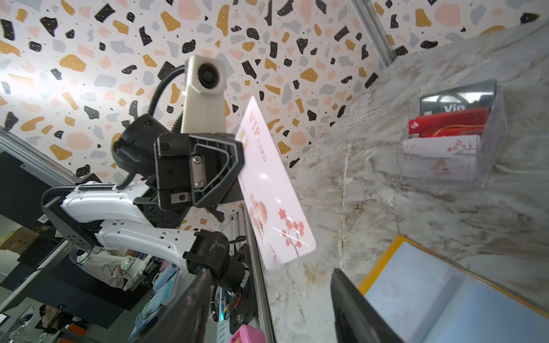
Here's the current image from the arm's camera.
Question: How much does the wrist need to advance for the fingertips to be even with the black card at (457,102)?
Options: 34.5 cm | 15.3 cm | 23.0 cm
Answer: 23.0 cm

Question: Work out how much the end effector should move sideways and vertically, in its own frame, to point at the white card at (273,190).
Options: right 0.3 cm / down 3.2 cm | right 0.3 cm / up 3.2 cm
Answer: right 0.3 cm / up 3.2 cm

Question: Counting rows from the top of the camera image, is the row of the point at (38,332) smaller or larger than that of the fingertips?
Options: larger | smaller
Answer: larger

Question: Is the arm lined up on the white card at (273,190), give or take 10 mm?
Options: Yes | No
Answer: No

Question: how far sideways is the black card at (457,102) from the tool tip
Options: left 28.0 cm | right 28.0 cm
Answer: right 28.0 cm

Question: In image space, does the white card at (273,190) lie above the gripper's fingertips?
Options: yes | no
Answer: yes

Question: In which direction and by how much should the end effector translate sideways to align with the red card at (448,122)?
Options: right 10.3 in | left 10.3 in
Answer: right 10.3 in

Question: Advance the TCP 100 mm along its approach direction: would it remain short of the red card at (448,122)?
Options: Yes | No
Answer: Yes

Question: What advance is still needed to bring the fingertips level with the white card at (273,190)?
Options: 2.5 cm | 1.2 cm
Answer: 2.5 cm

